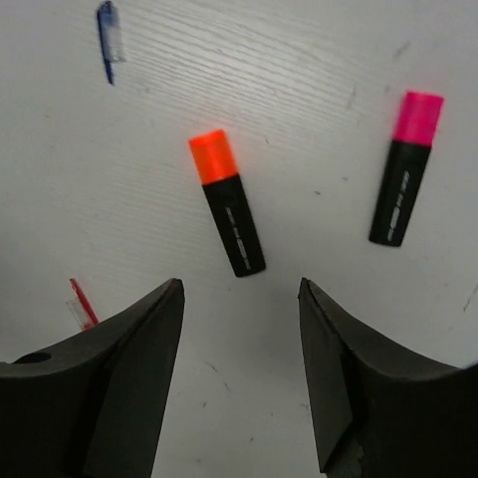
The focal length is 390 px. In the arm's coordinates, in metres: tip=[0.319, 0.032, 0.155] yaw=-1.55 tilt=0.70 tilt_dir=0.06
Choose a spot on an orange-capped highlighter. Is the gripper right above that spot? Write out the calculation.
Orange-capped highlighter: pixel (228, 203)
Where the gripper would land: (255, 233)
Error right in the image ~ -0.020 m
Error up in the image ~ 0.021 m
Image right, in the arm's axes = (cos(yaw), sin(yaw)) = (cos(-1.55), sin(-1.55)) = (0.021, -1.000)
Image up, in the arm's axes = (-sin(yaw), cos(yaw)) = (1.000, 0.021)
Move = error right * image right + error up * image up = -0.020 * (0.021, -1.000) + 0.021 * (1.000, 0.021) = (0.021, 0.020) m
Target = tip + move = (0.319, 0.032) + (0.021, 0.020) = (0.340, 0.052) m
Distance to move = sqrt(0.021**2 + 0.020**2) = 0.029 m
Lined up (within 0.02 m)? 0.029 >= 0.02, so no
